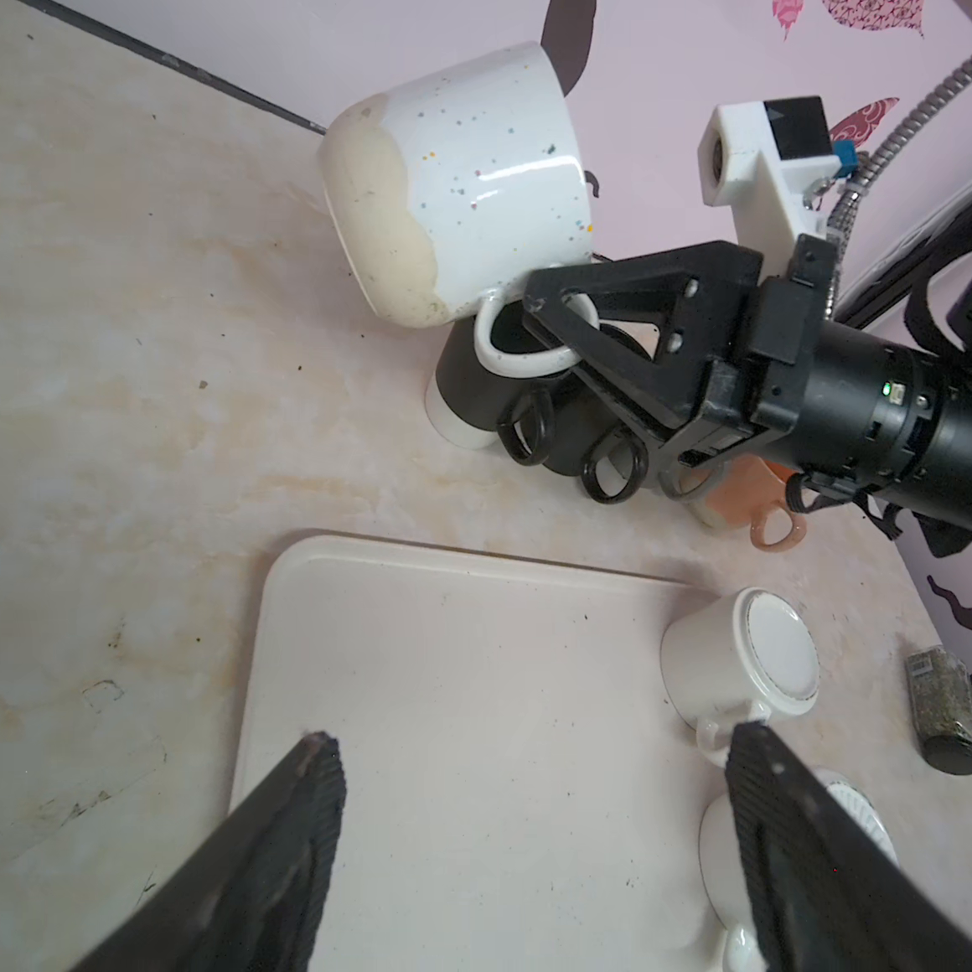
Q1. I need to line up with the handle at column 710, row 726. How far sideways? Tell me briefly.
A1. Estimate: 12.9 cm right.

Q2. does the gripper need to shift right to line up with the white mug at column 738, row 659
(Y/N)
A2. Y

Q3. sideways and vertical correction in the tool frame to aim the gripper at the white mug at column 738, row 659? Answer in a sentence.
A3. Move 14.0 cm right and 19.9 cm down.

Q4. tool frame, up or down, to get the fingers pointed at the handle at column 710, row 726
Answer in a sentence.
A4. You'd move down.

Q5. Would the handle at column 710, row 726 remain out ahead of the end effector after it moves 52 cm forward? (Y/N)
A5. N

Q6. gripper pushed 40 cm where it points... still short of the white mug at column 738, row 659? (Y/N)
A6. N

